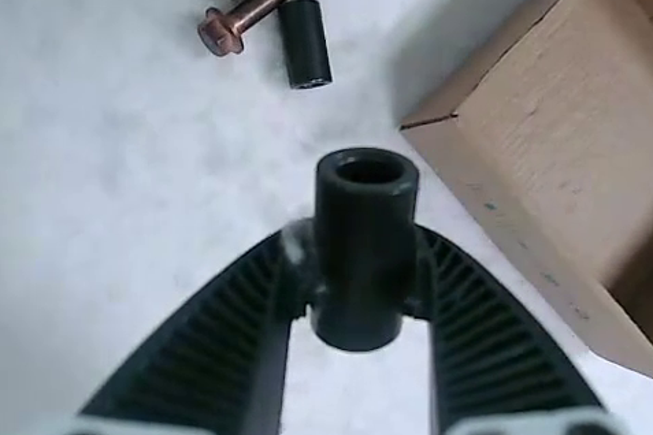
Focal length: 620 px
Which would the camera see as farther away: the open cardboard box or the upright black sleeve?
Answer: open cardboard box
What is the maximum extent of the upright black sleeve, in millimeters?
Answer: 41
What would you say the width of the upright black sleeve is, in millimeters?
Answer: 20
